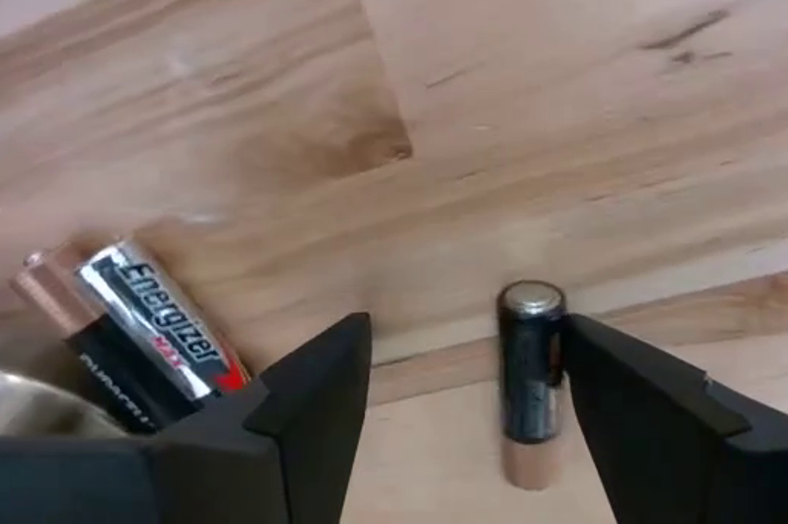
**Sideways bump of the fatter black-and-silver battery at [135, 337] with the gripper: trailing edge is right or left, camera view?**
right

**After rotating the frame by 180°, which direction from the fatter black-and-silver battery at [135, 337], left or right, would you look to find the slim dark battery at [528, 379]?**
left

